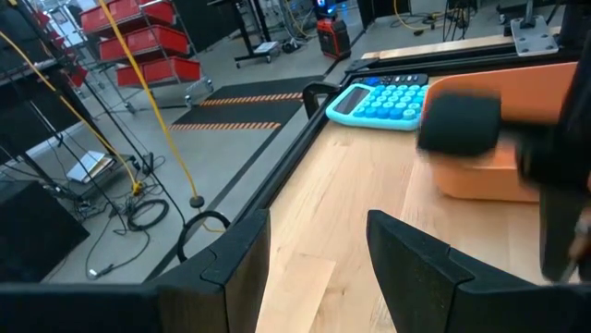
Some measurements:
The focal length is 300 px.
1. If the hand keeps moving straight where it points, how far until the fingertips are level with the orange bin located at x=530, y=87?
A. 23.9 centimeters
B. 49.4 centimeters
A.
2. In this picture, the orange bin located at x=530, y=87 is left of the gripper or right?
A. left
B. right
B.
3. In the eye-in-hand camera, how far vertically is the orange bin located at x=530, y=87 from the gripper's approach line?
A. up by 2.9 centimeters
B. down by 2.9 centimeters
A.
